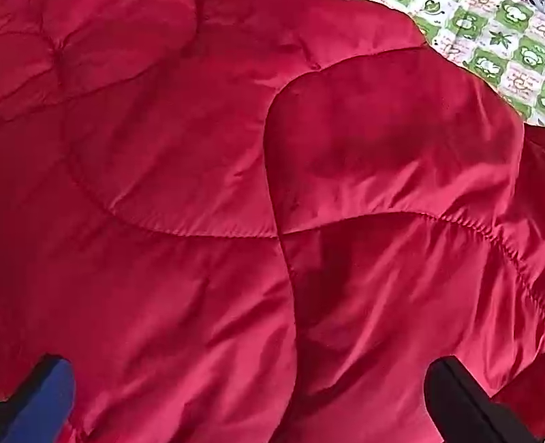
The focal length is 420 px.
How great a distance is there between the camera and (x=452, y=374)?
92 mm

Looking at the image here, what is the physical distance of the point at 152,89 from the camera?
18.5 cm

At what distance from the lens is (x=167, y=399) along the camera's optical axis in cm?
12.9

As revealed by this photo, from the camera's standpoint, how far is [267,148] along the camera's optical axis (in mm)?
175

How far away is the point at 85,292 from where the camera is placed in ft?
0.454

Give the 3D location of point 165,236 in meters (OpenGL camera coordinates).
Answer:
(-0.039, -0.006, -0.150)

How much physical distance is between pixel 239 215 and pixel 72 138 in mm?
85

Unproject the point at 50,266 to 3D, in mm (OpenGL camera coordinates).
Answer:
(-83, -17, -141)

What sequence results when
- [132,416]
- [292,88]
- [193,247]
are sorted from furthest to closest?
[292,88] > [193,247] > [132,416]

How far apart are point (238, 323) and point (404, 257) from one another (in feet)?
0.222

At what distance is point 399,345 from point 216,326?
65 mm

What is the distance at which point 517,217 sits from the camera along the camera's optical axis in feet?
0.569

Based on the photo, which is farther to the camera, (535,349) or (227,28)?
(227,28)

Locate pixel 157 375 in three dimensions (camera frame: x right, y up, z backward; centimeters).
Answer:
(-3.8, -5.2, -13.0)

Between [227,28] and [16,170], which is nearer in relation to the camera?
[16,170]

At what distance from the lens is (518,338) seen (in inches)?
6.00

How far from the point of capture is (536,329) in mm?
155

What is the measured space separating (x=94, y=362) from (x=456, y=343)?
132mm

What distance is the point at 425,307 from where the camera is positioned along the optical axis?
5.82 inches

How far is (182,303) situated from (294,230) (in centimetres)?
5.2

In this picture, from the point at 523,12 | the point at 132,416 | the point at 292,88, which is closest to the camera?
the point at 132,416

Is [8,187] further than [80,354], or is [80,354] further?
[8,187]

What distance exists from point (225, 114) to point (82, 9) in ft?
0.475
